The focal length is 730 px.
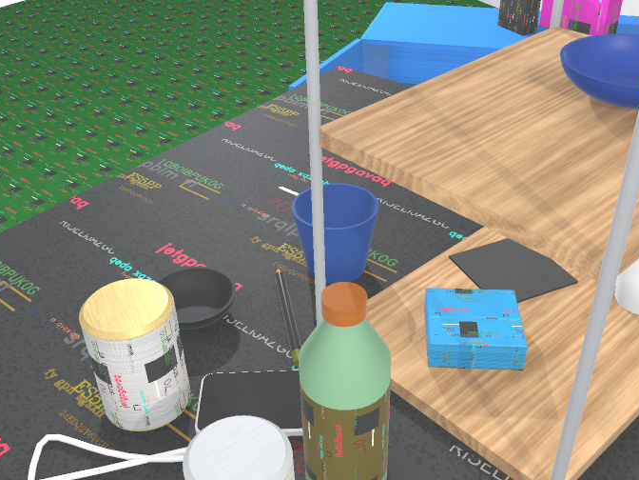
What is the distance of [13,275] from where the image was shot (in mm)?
791

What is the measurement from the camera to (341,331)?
46.8cm

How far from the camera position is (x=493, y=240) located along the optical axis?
0.80 meters

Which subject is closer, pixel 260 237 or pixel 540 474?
pixel 540 474

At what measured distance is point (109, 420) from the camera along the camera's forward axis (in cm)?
61.7

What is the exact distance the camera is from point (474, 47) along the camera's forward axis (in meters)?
1.55

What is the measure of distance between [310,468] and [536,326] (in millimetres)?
268

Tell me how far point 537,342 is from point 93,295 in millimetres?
391

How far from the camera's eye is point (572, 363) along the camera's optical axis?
639 mm

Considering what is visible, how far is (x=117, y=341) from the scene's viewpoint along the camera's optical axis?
0.54 meters

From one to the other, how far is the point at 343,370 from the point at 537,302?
0.31 metres

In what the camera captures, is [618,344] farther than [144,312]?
Yes

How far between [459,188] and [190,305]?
0.35 meters

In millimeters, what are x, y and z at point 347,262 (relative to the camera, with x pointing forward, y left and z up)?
(743, -29, -23)

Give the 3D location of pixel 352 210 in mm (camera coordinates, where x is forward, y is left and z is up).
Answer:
(786, -35, 32)

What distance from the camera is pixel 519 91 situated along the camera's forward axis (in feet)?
2.01

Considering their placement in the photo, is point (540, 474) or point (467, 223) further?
point (467, 223)
